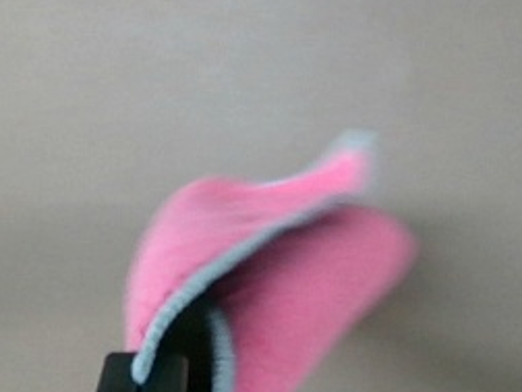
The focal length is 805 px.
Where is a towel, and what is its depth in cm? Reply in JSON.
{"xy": [270, 287], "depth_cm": 19.6}
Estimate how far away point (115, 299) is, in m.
0.546
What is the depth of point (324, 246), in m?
0.226
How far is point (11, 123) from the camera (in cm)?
57.6
